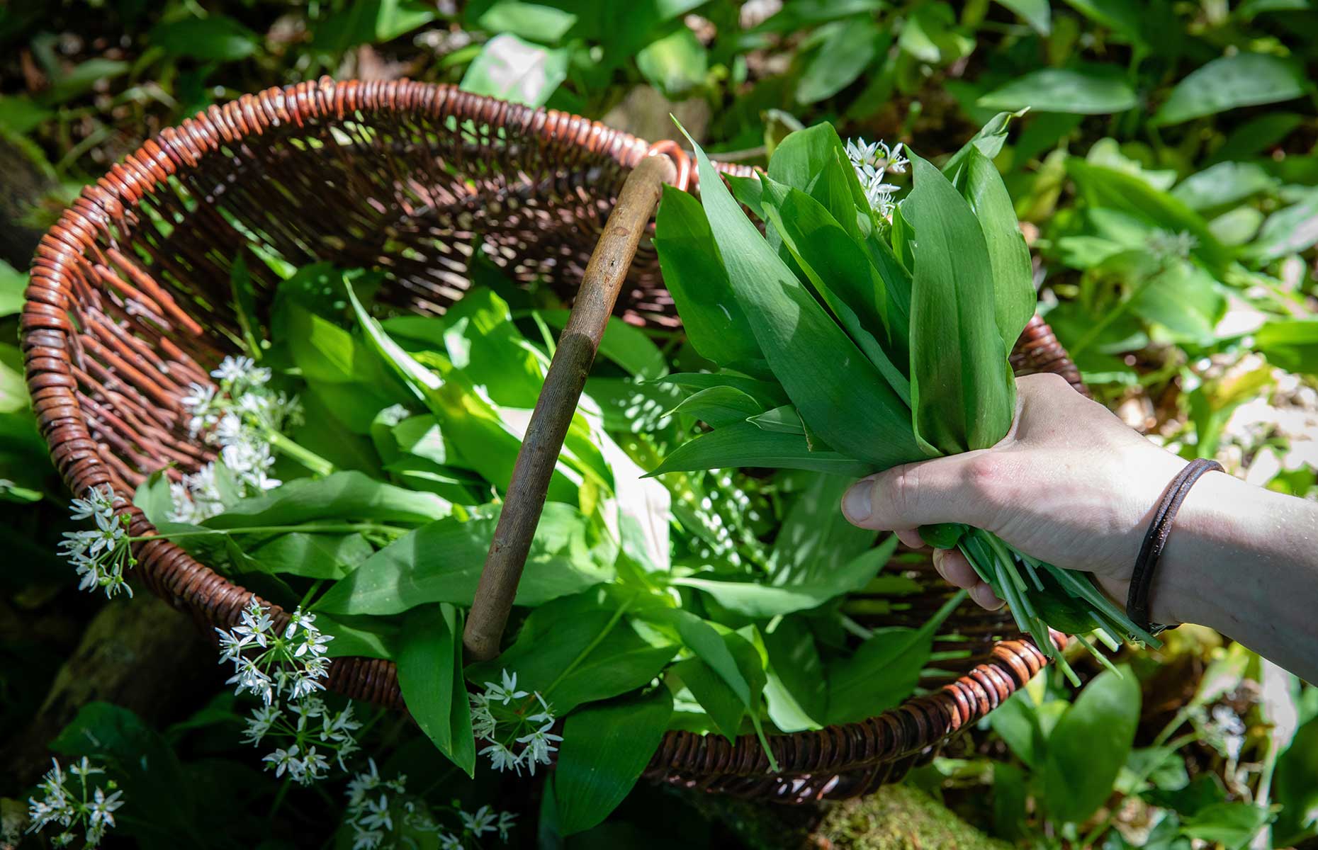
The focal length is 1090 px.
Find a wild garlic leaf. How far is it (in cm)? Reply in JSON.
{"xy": [806, 343], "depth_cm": 39.8}
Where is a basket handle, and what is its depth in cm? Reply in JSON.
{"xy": [562, 401], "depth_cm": 42.4}
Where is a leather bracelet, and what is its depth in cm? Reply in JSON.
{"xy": [1160, 542], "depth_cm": 37.3}
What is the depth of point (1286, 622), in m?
0.357
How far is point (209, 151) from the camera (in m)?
0.570
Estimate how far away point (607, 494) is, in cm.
54.6
